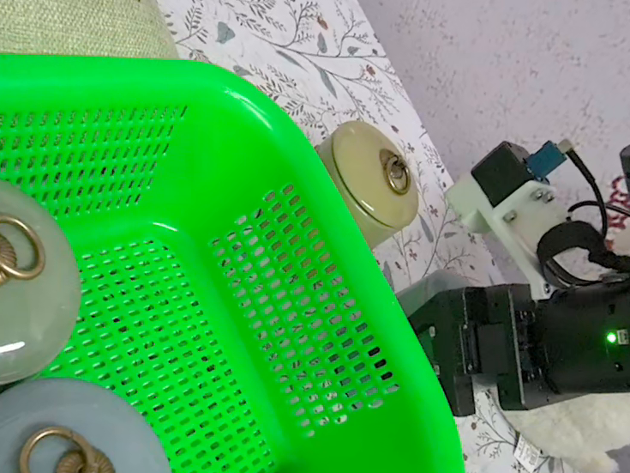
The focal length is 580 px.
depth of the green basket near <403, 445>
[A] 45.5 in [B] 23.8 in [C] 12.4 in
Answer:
C
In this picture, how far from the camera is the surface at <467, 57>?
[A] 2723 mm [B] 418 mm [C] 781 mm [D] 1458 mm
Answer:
C
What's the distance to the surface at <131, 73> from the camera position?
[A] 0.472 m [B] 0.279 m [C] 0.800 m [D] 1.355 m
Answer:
B
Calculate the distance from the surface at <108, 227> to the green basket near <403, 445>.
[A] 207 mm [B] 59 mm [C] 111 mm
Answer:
A
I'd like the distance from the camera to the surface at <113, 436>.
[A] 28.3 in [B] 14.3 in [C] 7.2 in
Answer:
C
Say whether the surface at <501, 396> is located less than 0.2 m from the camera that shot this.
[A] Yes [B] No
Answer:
B
